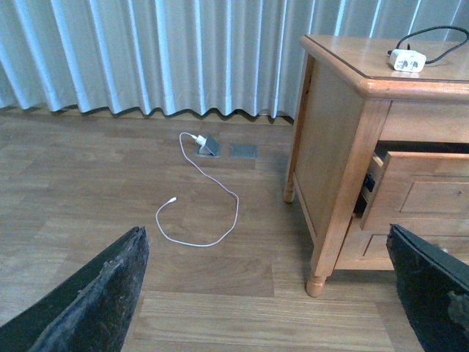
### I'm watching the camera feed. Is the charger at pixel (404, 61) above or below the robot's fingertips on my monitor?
above

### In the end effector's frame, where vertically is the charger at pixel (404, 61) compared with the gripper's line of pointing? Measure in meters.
up by 0.010 m

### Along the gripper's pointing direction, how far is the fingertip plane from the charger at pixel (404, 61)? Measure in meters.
0.364 m

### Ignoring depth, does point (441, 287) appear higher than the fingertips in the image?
no

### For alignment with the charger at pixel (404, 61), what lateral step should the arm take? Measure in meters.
right by 0.235 m

